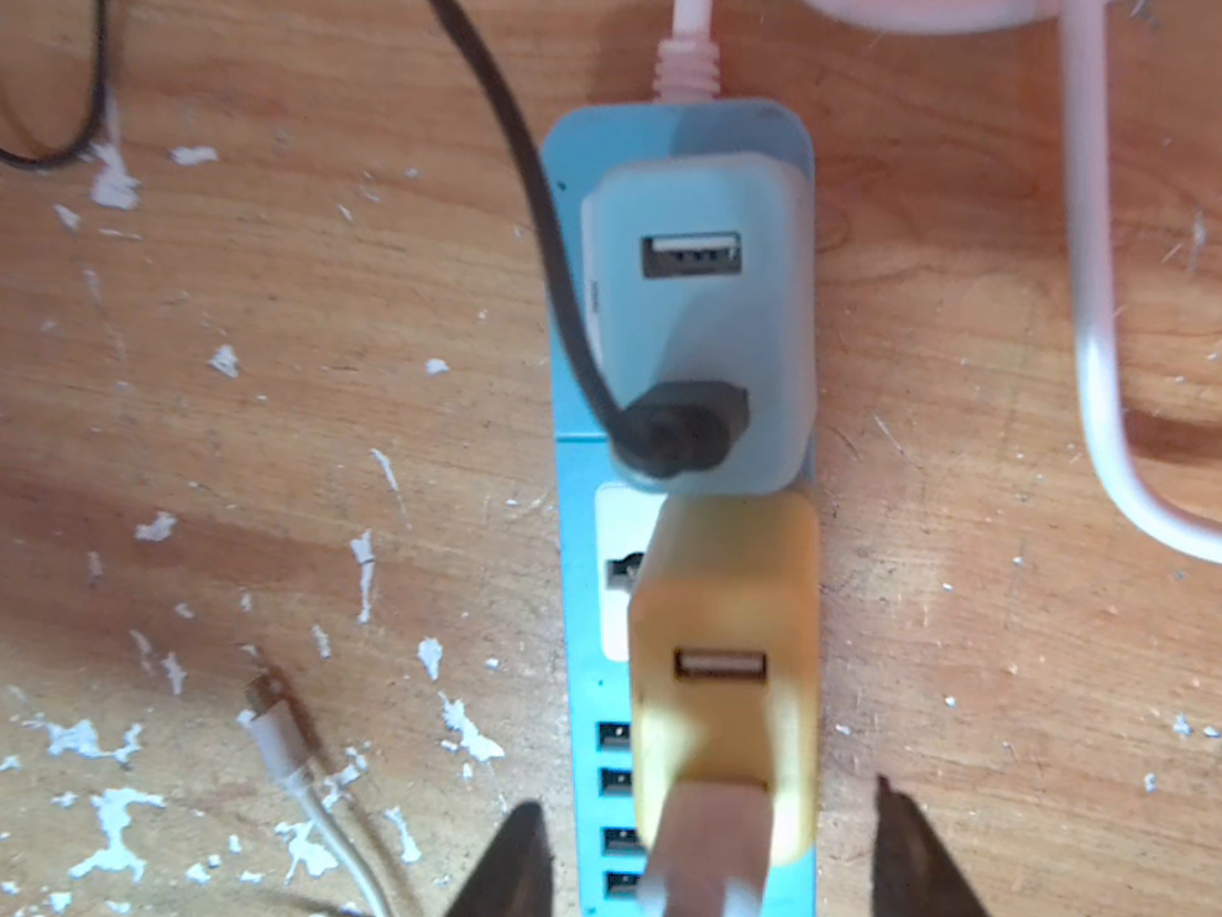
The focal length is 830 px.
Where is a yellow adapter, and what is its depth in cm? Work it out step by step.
Pixel: (721, 615)
Opposite edges: (632, 680), (817, 678)
Size in pixels = √((817 - 632)² + (680 - 678)²) = 185 px
True size ≈ 2.4 cm
Depth = focal length × true size / size in pixels = 830 × 2.4 / 185 = 10.8 cm
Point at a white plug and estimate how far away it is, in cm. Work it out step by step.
Pixel: (696, 228)
Opposite edges: (587, 324), (811, 322)
Size in pixels = √((811 - 587)² + (324 - 322)²) = 224 px
True size ≈ 2.8 cm
Depth = focal length × true size / size in pixels = 830 × 2.8 / 224 = 10.4 cm
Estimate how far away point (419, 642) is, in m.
0.200
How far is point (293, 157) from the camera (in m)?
0.183
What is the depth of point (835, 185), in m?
0.173
